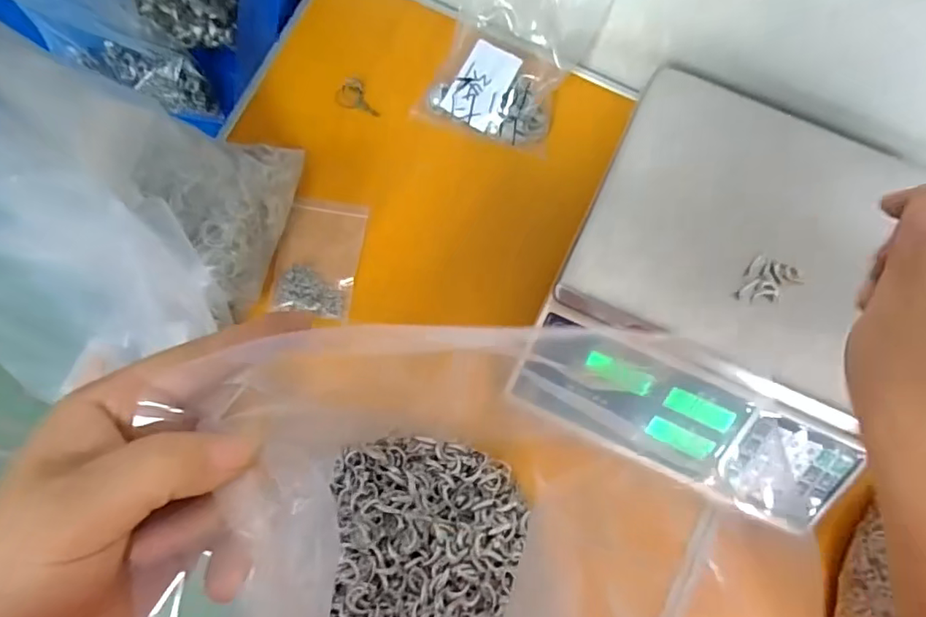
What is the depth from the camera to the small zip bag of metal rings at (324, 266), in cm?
53.6
